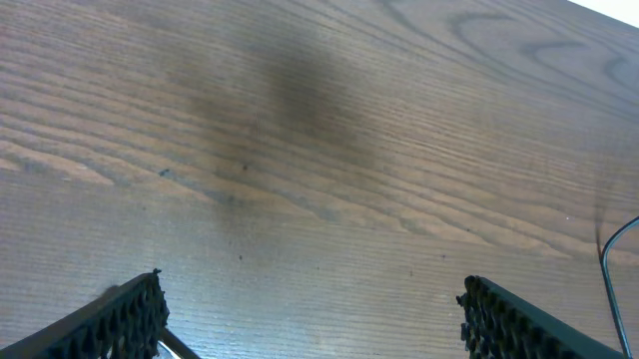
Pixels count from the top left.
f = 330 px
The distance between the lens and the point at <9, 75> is 24.1 centimetres.
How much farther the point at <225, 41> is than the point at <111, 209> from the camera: 5.4 centimetres.
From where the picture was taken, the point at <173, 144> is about 26.3 centimetres away.
